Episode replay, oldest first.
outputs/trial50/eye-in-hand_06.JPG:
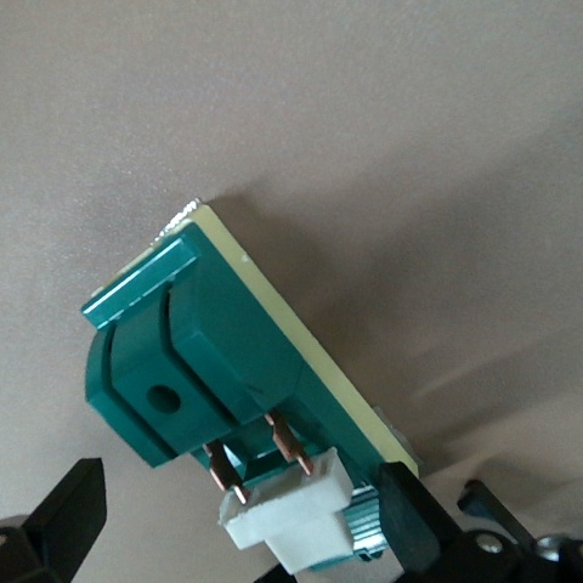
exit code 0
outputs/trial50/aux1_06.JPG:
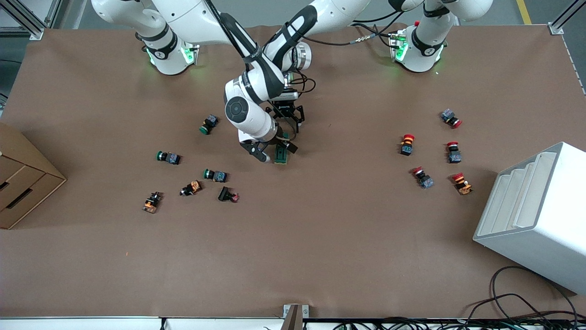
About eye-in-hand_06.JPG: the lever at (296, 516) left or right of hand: Right.
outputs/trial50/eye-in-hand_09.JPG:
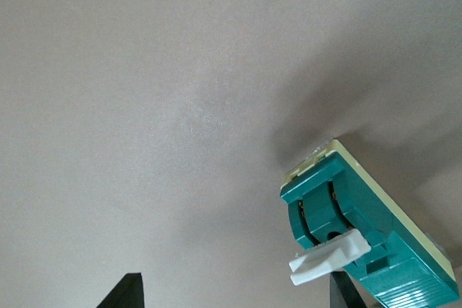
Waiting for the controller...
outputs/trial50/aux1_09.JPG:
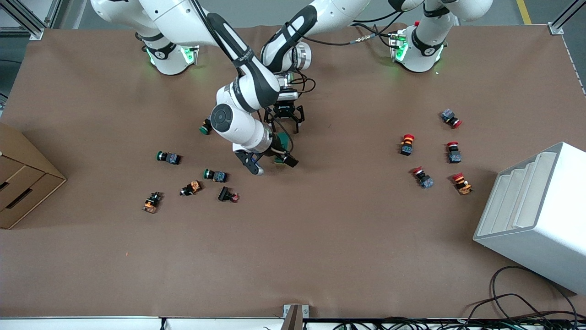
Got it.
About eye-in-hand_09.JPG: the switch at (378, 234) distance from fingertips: 7.5 cm.
